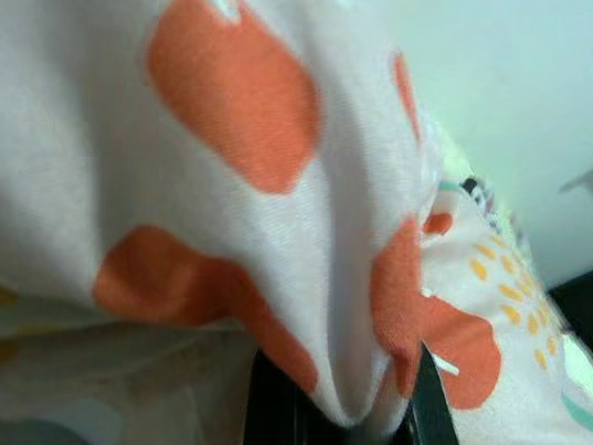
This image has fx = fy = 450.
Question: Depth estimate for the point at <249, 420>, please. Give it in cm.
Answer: 6.6 centimetres.

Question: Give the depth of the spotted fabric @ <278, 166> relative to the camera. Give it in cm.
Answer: 5.8 centimetres.

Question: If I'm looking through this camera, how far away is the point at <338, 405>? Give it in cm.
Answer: 6.6 centimetres.

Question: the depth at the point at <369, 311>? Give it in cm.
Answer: 6.1 centimetres.

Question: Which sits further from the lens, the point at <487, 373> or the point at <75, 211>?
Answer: The point at <487, 373>.

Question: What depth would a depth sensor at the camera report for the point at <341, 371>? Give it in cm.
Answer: 6.4 centimetres.

